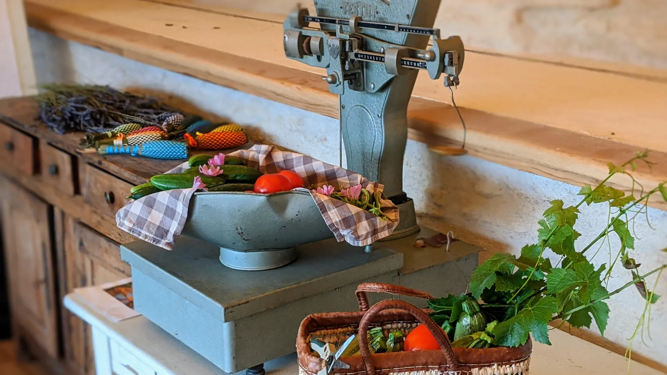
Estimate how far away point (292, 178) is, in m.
2.753
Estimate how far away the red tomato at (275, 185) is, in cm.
268.8
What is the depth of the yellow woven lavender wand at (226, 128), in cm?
347.3
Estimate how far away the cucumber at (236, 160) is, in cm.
284.6
